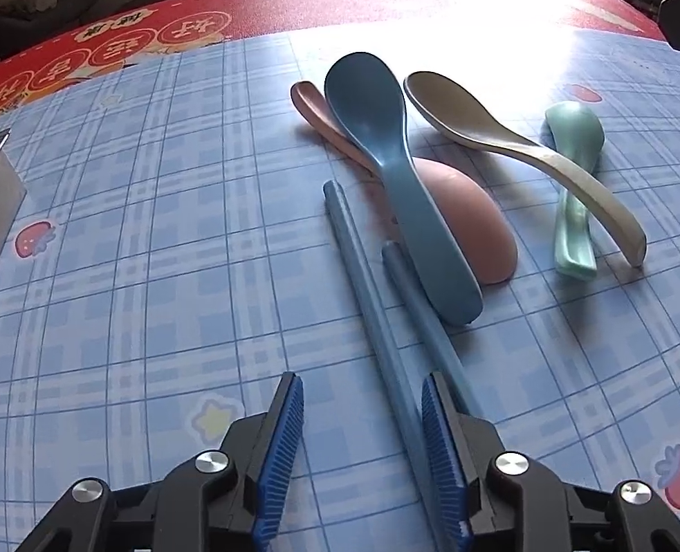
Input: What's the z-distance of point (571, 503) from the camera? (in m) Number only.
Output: 0.063
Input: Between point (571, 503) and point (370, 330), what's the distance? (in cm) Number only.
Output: 8.9
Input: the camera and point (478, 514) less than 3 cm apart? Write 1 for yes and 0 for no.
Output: 0
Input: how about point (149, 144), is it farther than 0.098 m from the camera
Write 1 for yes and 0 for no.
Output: 1
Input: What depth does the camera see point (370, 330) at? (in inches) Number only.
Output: 5.6
